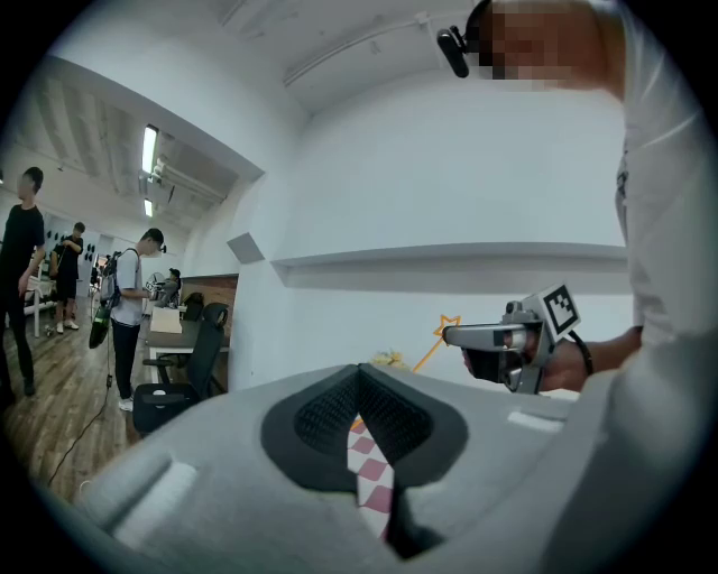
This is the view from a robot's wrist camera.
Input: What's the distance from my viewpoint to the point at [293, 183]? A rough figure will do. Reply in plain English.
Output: Somewhere near 1.12 m.
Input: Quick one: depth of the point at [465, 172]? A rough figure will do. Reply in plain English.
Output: That's 0.55 m.
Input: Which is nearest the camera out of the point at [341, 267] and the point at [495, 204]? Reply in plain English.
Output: The point at [495, 204].
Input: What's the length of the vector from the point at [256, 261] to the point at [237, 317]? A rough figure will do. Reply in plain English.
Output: About 0.46 m, straight-line.
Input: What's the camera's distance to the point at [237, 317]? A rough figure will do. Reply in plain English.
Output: About 1.11 m from the camera.
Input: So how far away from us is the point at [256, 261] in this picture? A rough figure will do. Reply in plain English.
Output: Depth: 1.09 m.
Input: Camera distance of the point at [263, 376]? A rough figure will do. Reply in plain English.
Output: I'd estimate 0.96 m.
